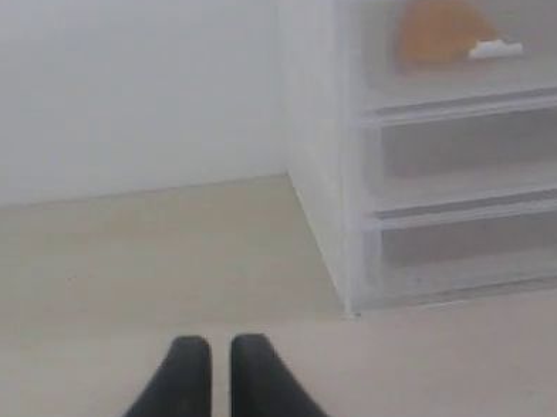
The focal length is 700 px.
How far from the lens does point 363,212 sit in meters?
0.474

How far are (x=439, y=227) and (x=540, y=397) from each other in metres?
0.126

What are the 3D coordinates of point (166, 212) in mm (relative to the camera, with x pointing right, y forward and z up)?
(-107, 663, -3)

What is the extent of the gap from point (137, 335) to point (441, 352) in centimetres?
20.9

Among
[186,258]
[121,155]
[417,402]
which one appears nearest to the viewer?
[417,402]

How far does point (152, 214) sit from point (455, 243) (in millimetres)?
290

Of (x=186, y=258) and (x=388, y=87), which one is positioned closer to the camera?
(x=388, y=87)

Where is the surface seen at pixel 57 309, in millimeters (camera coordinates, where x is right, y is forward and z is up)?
(-171, 529, -79)

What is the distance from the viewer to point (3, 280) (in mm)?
572

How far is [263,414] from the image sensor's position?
0.283ft

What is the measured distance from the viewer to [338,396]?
0.432 meters

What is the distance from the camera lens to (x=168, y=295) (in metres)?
0.538

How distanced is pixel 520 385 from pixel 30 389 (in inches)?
12.17

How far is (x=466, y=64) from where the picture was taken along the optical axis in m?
0.441

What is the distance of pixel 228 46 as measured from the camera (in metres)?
0.643

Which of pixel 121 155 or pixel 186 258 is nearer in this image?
pixel 186 258

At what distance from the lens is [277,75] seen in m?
0.663

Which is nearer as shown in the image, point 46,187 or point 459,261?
point 459,261

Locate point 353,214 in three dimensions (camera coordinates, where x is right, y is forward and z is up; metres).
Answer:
(0.050, 0.473, -0.004)

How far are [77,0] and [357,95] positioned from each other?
30.0 centimetres

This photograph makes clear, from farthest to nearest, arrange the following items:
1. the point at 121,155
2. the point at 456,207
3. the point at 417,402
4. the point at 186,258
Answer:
the point at 121,155 > the point at 186,258 > the point at 456,207 > the point at 417,402

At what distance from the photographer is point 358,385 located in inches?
17.34

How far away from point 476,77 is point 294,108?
195mm
